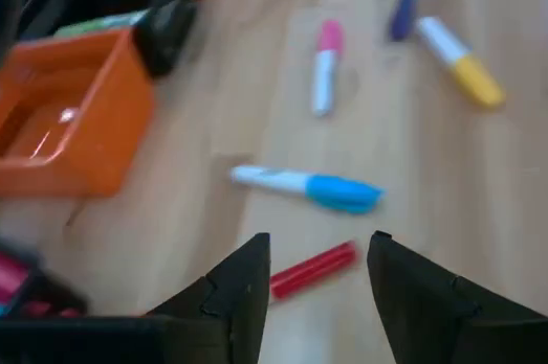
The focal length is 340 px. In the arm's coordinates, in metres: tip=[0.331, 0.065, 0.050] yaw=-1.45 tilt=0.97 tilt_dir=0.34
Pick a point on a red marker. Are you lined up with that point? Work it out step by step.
Red marker: at (303, 275)
Where the gripper would land if it went straight down: (352, 300)
Error right in the picture ≈ -0.022 m
Error up in the picture ≈ 0.012 m
Picture right, in the arm's axes = (cos(yaw), sin(yaw)) = (cos(-1.45), sin(-1.45)) = (0.121, -0.993)
Picture up, in the arm's axes = (-sin(yaw), cos(yaw)) = (0.993, 0.121)
Move = error right × picture right + error up × picture up = -0.022 × (0.121, -0.993) + 0.012 × (0.993, 0.121) = (0.009, 0.023) m
Target = tip + move = (0.331, 0.065) + (0.009, 0.023) = (0.340, 0.088) m
Length of the move = √(0.009² + 0.023²) = 0.025 m
Lined up (within 0.02 m)? 0.025 ≥ 0.02, so no
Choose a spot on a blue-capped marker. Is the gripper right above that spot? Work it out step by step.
Blue-capped marker: at (341, 194)
Where the gripper would land if it went straight down: (352, 300)
Error right in the picture ≈ 0.001 m
Error up in the picture ≈ 0.050 m
Picture right, in the arm's axes = (cos(yaw), sin(yaw)) = (cos(-1.45), sin(-1.45)) = (0.121, -0.993)
Picture up, in the arm's axes = (-sin(yaw), cos(yaw)) = (0.993, 0.121)
Move = error right × picture right + error up × picture up = 0.001 × (0.121, -0.993) + 0.050 × (0.993, 0.121) = (0.050, 0.005) m
Target = tip + move = (0.331, 0.065) + (0.050, 0.005) = (0.381, 0.070) m
Length of the move = √(0.050² + 0.005²) = 0.050 m
Lined up (within 0.02 m)? 0.050 ≥ 0.02, so no
